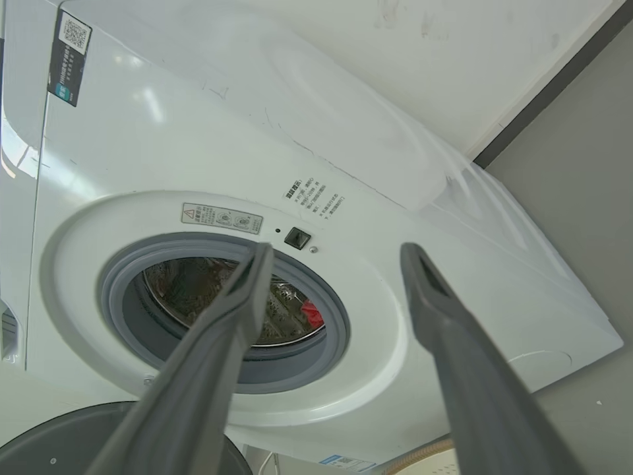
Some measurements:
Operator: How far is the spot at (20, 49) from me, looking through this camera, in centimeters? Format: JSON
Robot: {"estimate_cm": 23.6}
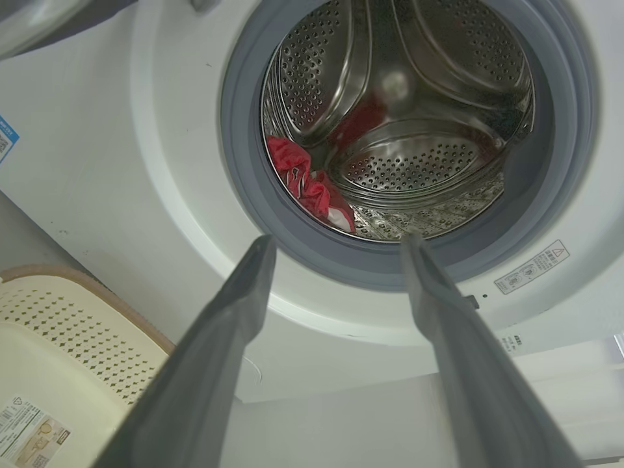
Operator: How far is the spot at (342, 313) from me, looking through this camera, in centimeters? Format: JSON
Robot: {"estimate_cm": 42.7}
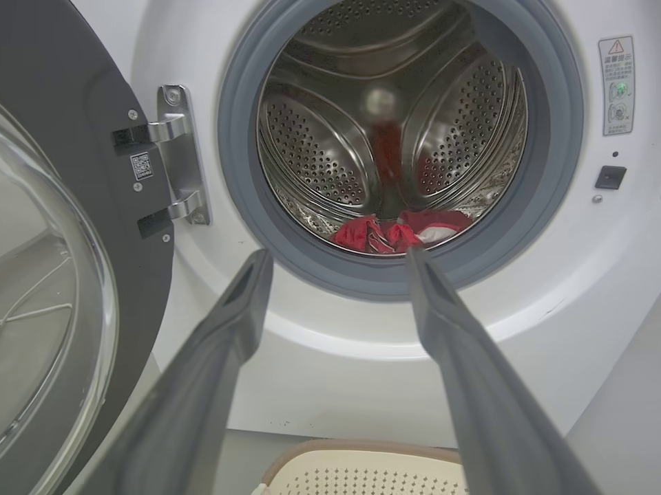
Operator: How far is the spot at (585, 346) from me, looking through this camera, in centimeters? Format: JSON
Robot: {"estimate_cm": 38.5}
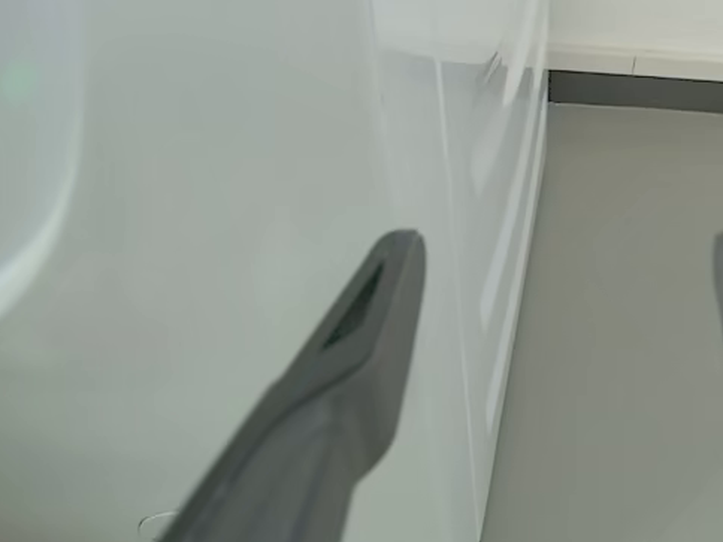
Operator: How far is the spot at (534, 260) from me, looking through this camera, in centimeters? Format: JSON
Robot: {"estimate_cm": 66.6}
